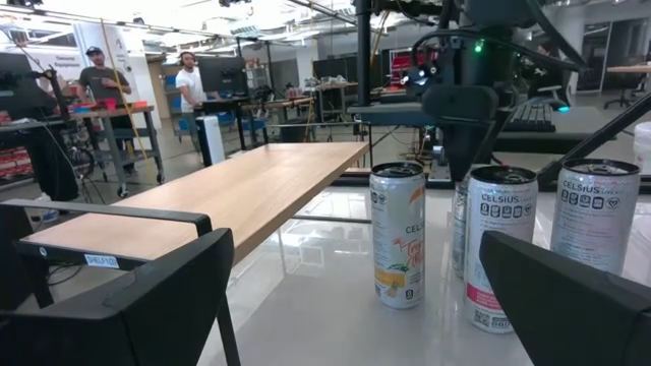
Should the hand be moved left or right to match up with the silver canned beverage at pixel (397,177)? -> right
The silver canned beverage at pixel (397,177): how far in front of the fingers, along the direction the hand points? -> 8.3 inches
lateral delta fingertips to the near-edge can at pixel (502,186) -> 5.4 inches right
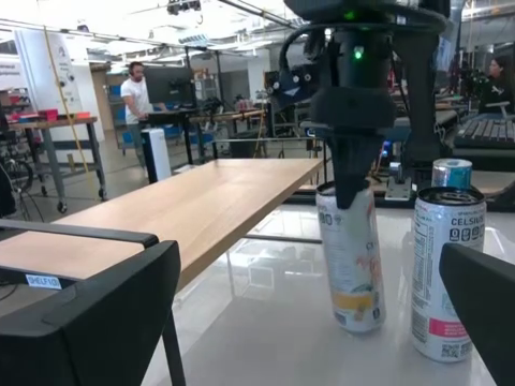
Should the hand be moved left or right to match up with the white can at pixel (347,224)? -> right
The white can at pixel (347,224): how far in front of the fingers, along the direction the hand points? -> 8.2 inches
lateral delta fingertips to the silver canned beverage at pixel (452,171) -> 5.8 inches right
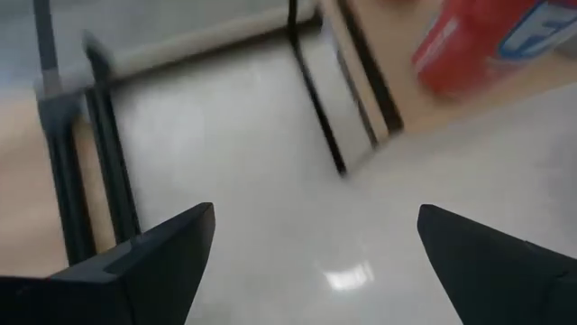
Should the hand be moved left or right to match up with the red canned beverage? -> right
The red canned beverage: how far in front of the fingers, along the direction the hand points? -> 3.2 inches
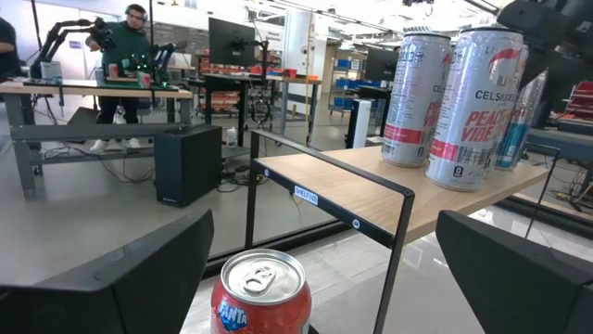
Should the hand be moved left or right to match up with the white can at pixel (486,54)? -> right
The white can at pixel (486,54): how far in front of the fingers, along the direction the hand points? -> 8.7 inches
